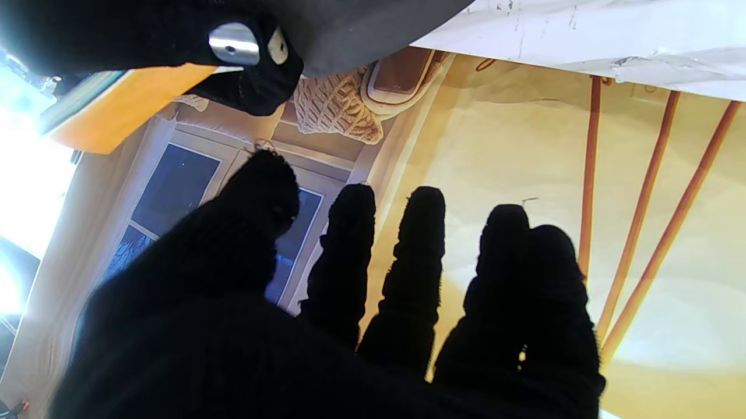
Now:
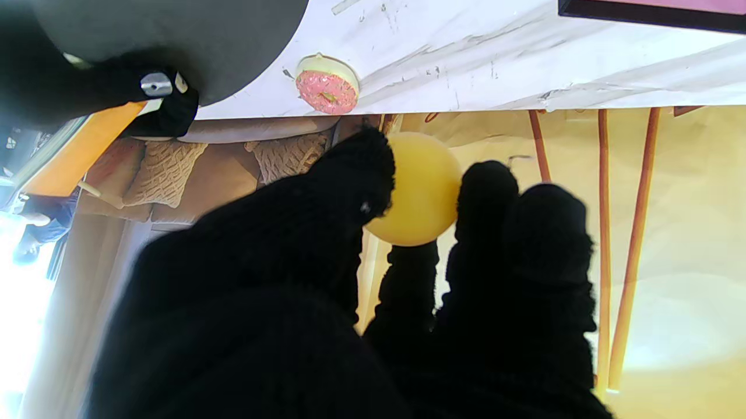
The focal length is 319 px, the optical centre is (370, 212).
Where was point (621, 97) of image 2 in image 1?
[705, 81]
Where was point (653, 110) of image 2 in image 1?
[732, 104]
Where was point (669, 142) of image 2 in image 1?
[737, 144]
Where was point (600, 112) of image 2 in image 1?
[672, 94]
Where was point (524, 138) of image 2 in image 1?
[579, 108]
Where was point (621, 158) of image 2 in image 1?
[679, 150]
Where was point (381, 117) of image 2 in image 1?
[430, 55]
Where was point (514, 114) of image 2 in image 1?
[576, 79]
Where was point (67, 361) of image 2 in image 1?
[83, 238]
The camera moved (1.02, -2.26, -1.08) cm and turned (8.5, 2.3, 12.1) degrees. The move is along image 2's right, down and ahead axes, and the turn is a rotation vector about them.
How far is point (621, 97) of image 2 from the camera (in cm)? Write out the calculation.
Match in image 1: (705, 81)
Lens distortion: too large to triangulate
Depth ≈ 39.6 cm
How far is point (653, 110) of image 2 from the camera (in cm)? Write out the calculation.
Match in image 1: (732, 104)
Lens distortion: too large to triangulate
Depth ≈ 45.5 cm
